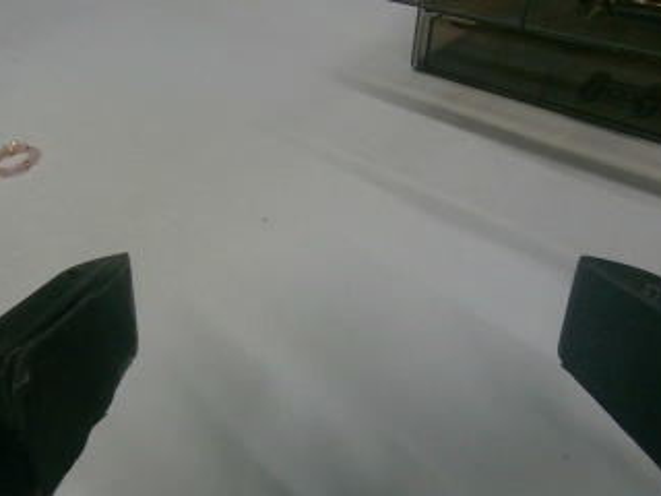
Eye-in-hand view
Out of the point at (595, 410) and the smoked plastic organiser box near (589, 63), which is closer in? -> point at (595, 410)
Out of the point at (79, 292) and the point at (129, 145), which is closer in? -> point at (79, 292)
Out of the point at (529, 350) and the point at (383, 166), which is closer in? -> point at (529, 350)
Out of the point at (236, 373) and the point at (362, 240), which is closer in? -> point at (236, 373)
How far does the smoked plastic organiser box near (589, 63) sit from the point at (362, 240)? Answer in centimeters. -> 15.0
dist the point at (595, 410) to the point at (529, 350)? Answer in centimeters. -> 2.5
